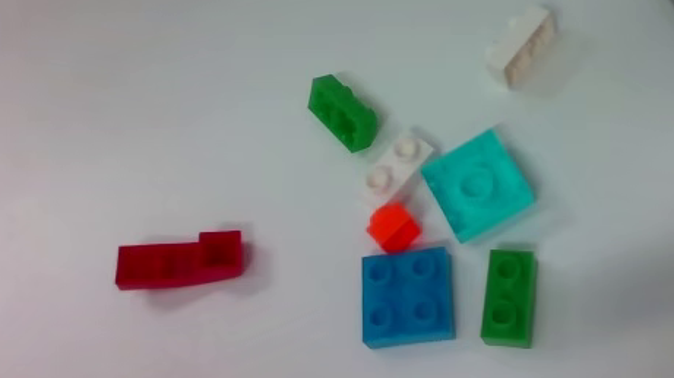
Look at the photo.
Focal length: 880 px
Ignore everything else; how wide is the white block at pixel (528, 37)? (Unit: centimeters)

1.7 centimeters.

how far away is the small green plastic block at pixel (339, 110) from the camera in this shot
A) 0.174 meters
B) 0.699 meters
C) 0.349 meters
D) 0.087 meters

C

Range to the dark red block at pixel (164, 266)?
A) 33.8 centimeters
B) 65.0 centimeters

A

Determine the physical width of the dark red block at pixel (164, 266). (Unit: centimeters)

1.6 centimeters.

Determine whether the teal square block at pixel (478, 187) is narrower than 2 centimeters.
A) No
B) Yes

A

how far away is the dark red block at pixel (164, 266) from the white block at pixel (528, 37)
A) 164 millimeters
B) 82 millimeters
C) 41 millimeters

A

